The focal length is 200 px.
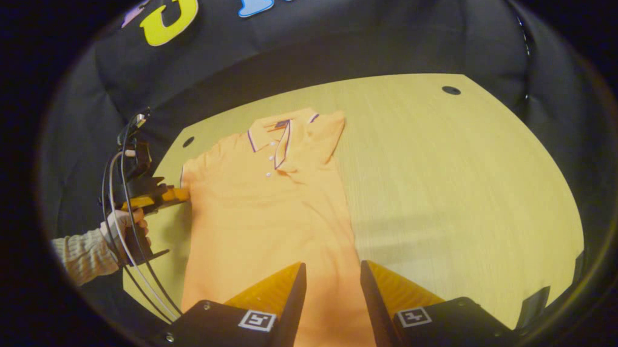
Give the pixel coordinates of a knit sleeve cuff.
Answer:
(81, 255)

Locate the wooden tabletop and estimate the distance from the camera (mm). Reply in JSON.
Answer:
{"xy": [457, 189], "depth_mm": 204}

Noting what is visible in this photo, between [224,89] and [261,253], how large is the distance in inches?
23.98

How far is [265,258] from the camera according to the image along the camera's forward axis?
218 mm

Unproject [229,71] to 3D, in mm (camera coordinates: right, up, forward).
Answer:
(-266, 371, 508)

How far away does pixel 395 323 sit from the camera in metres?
0.054

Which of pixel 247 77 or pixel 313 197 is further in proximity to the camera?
pixel 247 77

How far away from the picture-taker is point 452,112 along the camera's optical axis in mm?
311

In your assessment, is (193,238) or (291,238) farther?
(193,238)

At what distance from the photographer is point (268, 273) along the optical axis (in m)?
0.203

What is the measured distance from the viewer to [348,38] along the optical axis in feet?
1.350

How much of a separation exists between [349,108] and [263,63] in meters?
0.324

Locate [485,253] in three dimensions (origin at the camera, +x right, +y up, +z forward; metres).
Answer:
(0.199, -0.103, 0.135)

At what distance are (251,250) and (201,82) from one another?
64.1 cm

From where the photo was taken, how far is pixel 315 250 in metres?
0.207

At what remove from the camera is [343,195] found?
25.5cm

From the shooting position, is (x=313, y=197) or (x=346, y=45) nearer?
(x=313, y=197)

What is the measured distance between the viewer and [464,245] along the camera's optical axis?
0.155 meters

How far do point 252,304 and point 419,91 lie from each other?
55.0cm
